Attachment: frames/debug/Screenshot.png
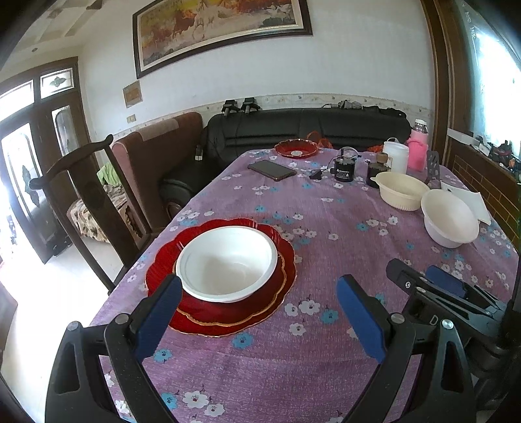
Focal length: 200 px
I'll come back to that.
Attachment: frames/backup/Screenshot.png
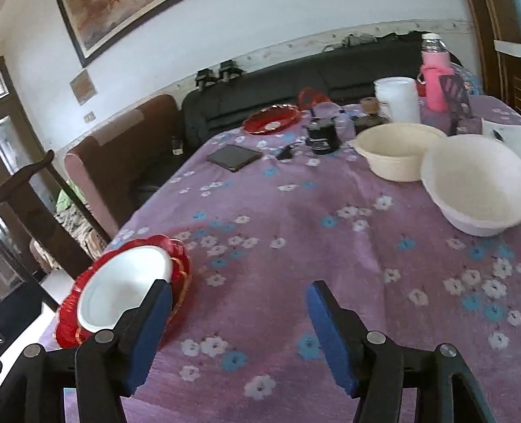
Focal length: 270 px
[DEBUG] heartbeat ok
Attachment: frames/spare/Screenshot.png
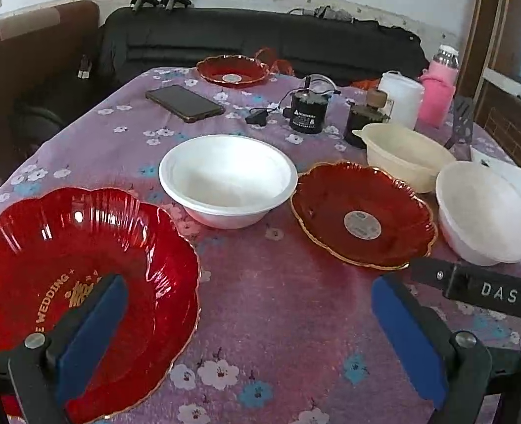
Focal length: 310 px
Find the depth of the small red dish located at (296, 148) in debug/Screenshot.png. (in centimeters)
Around 75.2 cm.
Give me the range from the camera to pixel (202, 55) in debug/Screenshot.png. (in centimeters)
It's roughly 138.3 cm from the lens.
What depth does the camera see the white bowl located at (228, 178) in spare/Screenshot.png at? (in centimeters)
It's 34.0 cm away.
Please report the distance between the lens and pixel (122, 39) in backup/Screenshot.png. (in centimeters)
Approximately 159.2 cm.
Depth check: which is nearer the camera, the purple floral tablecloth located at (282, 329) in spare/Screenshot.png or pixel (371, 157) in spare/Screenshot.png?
I'd say the purple floral tablecloth located at (282, 329) in spare/Screenshot.png.
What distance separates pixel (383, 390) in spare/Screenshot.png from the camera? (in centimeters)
It's roughly 18.3 cm from the lens.
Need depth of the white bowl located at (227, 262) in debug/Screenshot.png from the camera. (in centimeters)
The camera is 30.3 cm from the white bowl located at (227, 262) in debug/Screenshot.png.
